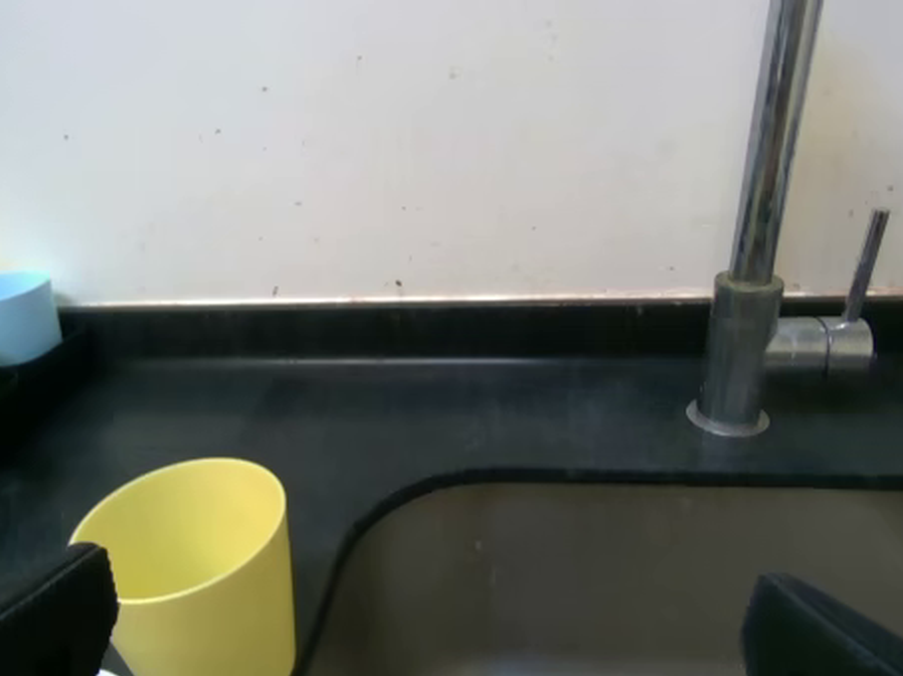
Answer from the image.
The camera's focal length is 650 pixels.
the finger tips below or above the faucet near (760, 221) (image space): Below.
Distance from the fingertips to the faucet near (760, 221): 12.6 inches.
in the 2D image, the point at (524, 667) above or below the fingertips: Below.
